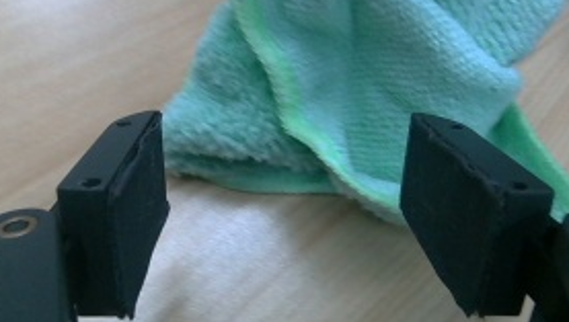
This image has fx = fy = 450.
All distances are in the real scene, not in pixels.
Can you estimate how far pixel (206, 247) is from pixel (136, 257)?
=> approx. 5.4 cm
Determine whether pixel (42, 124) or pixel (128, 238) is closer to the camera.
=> pixel (128, 238)
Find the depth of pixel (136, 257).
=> approx. 8.5 cm
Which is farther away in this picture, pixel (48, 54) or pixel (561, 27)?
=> pixel (561, 27)
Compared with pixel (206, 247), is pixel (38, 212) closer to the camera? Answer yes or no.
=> yes
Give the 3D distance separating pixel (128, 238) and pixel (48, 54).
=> approx. 12.2 cm
